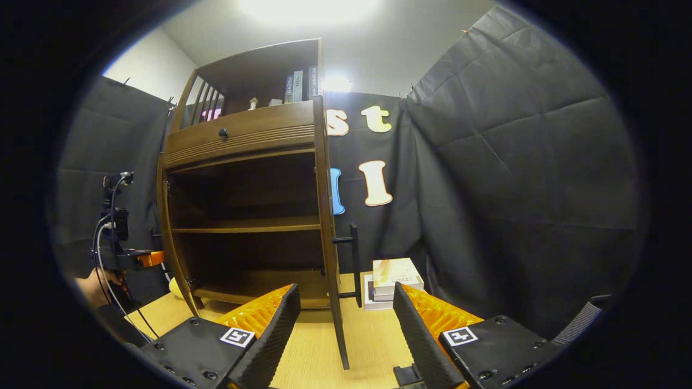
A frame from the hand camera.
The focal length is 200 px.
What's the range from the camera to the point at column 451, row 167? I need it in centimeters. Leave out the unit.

16.9

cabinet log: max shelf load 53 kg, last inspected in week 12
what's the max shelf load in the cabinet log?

53 kg

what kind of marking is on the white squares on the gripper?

black-and-white fiducial-style tag pattern

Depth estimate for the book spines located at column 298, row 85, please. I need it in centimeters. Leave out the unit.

12.1

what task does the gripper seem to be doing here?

It seems to be opening or closing the cabinet door, or about to handle something near it.

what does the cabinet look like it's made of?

It looks like it's made of dark brown wood.

